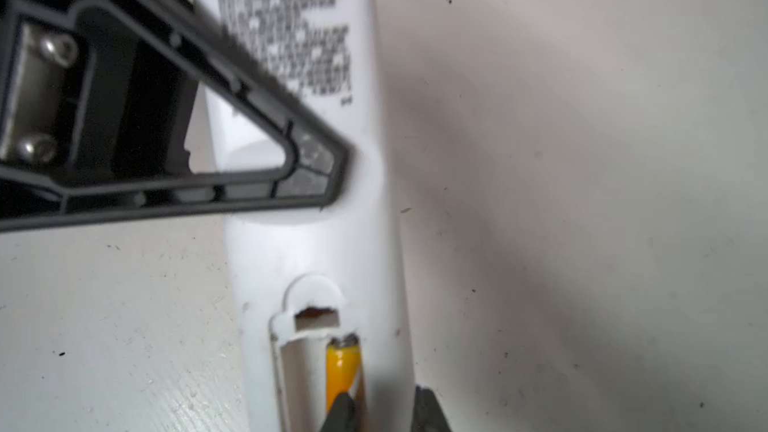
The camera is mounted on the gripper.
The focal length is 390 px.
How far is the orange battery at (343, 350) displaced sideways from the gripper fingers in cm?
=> Left 1.0 cm
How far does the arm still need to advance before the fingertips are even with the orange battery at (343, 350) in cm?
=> 1.3 cm
